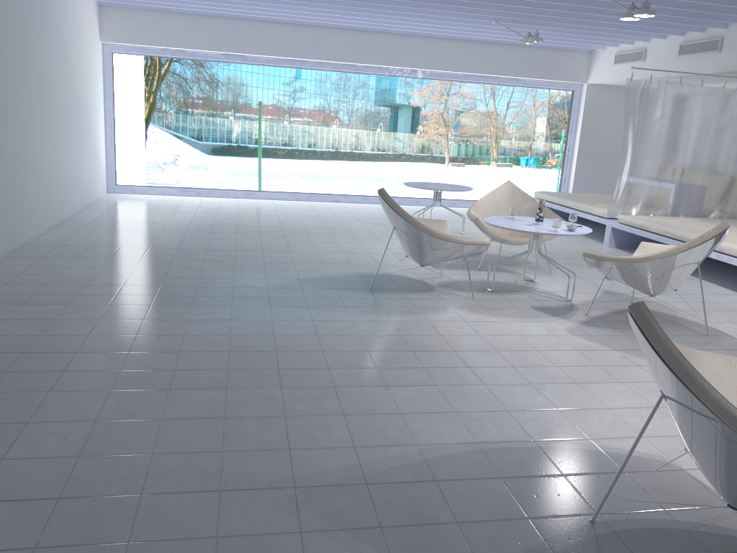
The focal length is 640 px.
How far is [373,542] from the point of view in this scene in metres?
1.92

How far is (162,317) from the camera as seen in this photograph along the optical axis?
152 inches

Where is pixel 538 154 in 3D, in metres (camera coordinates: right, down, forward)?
(3.14, -2.25, 11.76)

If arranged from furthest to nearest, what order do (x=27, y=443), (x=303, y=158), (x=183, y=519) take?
(x=303, y=158) → (x=27, y=443) → (x=183, y=519)

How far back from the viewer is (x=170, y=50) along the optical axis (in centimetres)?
868

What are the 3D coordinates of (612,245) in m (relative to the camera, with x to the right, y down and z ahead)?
(2.79, -0.35, 7.30)

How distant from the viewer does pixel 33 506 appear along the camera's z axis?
198 cm

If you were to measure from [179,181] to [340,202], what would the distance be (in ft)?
9.76

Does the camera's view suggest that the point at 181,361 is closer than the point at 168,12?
Yes

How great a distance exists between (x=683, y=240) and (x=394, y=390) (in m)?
4.28

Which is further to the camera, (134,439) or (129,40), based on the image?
(129,40)

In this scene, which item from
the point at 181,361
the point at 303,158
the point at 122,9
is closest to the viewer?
the point at 181,361

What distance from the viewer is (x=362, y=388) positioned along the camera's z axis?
3022 mm

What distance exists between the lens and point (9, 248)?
5.25 meters

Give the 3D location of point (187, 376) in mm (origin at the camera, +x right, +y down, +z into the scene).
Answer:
(-859, 473, 3027)

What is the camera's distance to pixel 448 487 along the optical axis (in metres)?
2.24

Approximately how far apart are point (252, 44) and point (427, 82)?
3.50m

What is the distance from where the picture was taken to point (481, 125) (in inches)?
450

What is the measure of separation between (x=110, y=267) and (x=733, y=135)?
6.80 m

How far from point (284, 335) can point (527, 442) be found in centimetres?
159

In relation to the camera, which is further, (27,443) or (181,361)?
(181,361)

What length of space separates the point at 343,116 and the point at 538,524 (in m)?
9.60

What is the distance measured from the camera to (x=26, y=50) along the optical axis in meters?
5.57
